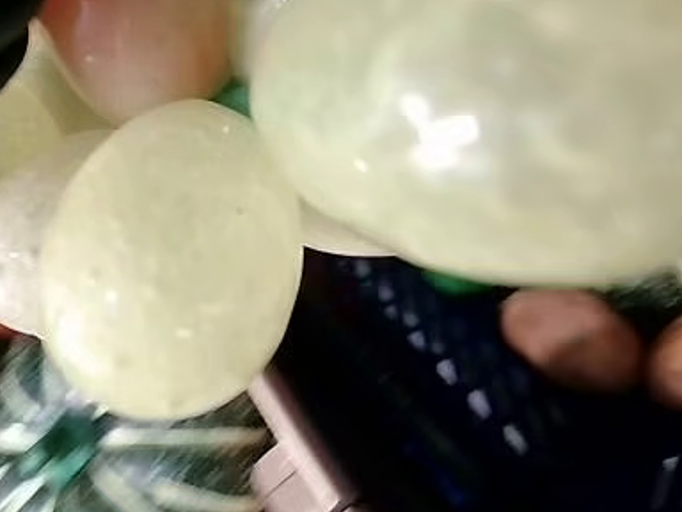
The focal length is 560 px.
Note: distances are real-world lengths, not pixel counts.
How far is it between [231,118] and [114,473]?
1.089 feet

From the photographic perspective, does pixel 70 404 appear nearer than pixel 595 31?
No

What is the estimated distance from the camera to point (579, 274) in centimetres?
6.9

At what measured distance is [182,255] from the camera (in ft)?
0.208

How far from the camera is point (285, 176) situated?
0.069 m

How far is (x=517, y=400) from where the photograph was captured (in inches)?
17.42

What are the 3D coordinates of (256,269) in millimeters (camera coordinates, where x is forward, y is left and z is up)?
(70, 11, -2)

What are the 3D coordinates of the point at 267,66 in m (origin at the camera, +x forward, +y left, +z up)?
(0.065, 0.009, 0.022)

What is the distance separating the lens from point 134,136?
0.208 feet

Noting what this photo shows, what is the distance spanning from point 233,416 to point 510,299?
0.857ft

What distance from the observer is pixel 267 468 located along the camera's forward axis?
0.327 meters

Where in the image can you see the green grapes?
(531, 77)

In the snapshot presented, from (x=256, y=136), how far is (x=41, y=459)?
36.4 centimetres

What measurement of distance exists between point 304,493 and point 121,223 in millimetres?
282

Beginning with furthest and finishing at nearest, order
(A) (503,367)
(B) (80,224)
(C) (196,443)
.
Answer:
(A) (503,367) > (C) (196,443) > (B) (80,224)

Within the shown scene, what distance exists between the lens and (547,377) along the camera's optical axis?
46.7 cm

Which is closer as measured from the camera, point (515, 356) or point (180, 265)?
point (180, 265)

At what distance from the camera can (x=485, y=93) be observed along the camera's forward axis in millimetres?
57
